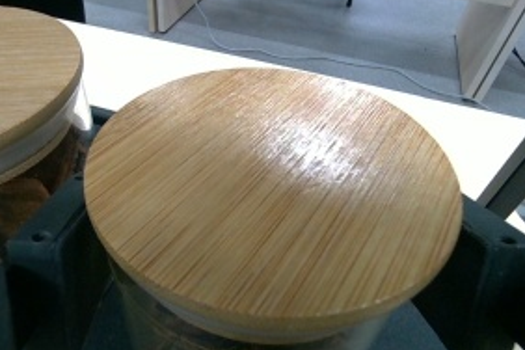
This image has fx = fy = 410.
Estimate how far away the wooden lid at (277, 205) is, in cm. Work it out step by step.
Physical size ≈ 5.4 cm
Endpoints: (88, 205), (460, 205)
Apparent size = 460 - 88 = 372 px
Distance from the camera = focal length × physical size / apparent size = 410 × 5.4 / 372 = 6.0 cm
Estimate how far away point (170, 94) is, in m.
0.08
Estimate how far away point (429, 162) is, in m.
0.07
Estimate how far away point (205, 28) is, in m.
1.73
